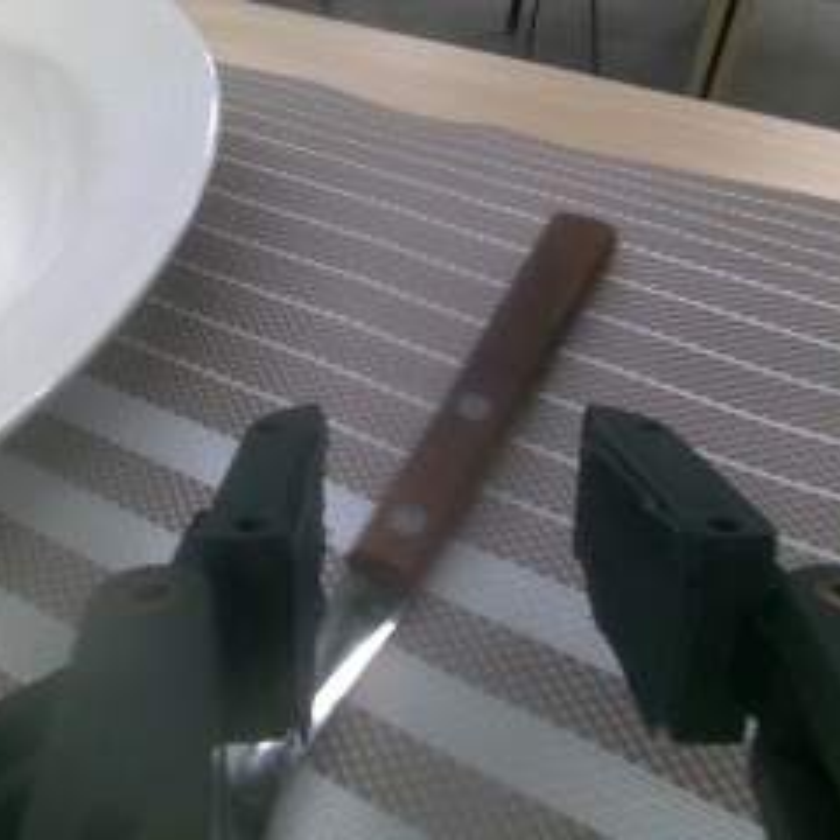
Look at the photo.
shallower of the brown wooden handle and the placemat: The brown wooden handle.
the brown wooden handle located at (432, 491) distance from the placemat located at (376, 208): 91 millimeters.
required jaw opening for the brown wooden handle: 13 millimeters.
